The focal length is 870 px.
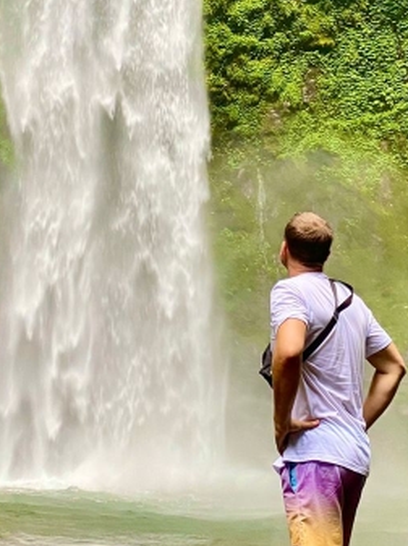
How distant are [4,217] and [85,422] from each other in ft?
10.1

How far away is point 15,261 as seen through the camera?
478 inches

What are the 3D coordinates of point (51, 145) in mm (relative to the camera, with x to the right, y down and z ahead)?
(-2222, -1852, 12455)

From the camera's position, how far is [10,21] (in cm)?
1302

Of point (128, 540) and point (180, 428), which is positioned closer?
point (128, 540)

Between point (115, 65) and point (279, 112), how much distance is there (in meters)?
2.82

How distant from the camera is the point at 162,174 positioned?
1281 centimetres

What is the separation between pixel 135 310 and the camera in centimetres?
1217

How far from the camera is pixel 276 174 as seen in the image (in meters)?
13.6

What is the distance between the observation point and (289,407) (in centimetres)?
245

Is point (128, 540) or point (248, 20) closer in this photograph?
point (128, 540)

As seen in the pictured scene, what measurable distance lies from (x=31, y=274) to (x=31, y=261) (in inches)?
7.3

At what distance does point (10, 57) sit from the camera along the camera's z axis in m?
12.9

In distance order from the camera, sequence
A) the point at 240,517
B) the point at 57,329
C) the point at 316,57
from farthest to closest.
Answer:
1. the point at 316,57
2. the point at 57,329
3. the point at 240,517

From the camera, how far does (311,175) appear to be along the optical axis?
1352 cm

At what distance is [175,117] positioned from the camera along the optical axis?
43.1 feet

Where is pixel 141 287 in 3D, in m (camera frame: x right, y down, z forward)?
(-0.87, 0.18, 12.25)

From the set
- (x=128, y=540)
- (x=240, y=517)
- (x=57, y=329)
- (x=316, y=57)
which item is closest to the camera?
(x=128, y=540)

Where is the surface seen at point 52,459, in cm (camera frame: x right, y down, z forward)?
(-188, 226, 1127)

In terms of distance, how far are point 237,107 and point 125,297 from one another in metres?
3.80

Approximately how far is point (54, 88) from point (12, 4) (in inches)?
66.5

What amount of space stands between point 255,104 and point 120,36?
248 cm

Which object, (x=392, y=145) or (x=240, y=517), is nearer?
(x=240, y=517)
